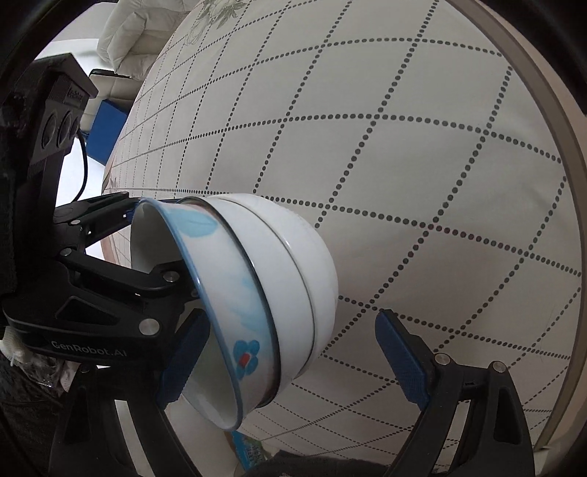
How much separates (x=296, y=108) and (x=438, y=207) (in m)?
0.099

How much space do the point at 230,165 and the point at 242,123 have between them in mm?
34

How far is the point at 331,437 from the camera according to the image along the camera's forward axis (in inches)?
6.85

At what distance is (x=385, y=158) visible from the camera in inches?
3.97

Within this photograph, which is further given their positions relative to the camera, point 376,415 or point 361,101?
point 376,415

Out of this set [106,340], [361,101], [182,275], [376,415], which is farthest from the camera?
[376,415]

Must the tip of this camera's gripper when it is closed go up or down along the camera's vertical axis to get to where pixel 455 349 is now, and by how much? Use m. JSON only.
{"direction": "down", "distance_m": 0.022}

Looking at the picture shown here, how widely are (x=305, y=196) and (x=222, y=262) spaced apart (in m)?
0.081

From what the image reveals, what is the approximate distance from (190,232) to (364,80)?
0.378ft

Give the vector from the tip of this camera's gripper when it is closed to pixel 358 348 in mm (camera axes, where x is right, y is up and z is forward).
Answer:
(44, -29, 5)

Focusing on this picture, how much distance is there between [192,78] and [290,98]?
0.142m

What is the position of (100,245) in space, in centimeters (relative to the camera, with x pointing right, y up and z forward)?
(-84.1, 1.8, 73.2)

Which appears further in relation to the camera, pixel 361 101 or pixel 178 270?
pixel 361 101

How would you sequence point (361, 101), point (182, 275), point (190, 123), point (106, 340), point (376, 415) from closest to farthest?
point (106, 340) → point (182, 275) → point (361, 101) → point (376, 415) → point (190, 123)

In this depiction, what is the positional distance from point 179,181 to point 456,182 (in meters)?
0.237

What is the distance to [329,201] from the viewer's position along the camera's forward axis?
0.125 metres

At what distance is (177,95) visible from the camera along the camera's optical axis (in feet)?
0.622

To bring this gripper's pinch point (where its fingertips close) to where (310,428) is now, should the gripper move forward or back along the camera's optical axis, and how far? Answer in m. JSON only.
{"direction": "forward", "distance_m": 0.059}

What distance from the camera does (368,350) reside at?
131 millimetres

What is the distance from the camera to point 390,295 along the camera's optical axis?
0.379 ft

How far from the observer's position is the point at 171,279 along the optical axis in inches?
2.81

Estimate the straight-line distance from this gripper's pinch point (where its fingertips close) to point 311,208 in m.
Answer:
0.062

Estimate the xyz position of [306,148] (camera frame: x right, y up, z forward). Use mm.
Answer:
(9, 60, 124)

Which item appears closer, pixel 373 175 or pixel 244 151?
pixel 373 175

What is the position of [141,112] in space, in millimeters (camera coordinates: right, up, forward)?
(-240, 220, 253)

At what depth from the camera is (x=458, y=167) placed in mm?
80

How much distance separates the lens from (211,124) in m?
0.165
